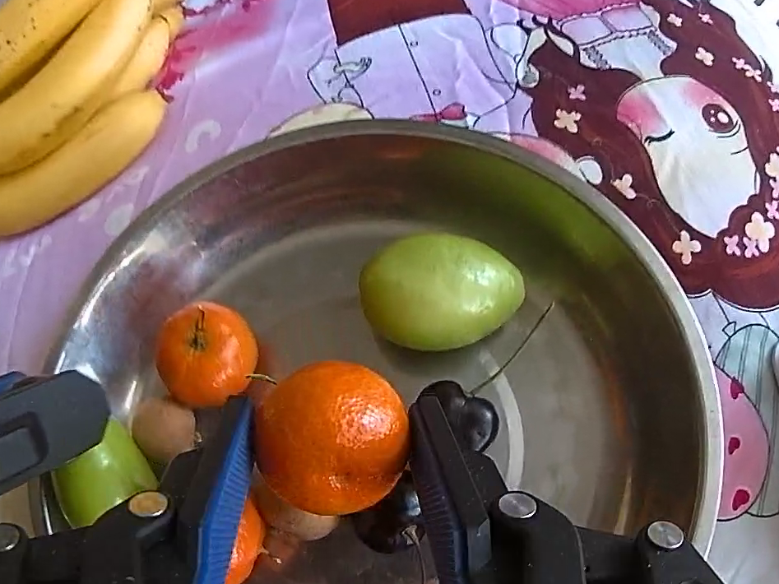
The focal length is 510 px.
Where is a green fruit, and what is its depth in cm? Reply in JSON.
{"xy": [433, 292], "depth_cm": 15.3}
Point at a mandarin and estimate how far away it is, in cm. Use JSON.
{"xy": [332, 425], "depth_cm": 10.6}
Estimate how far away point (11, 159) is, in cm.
22.1
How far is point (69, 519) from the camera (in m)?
0.137
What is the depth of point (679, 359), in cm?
13.1
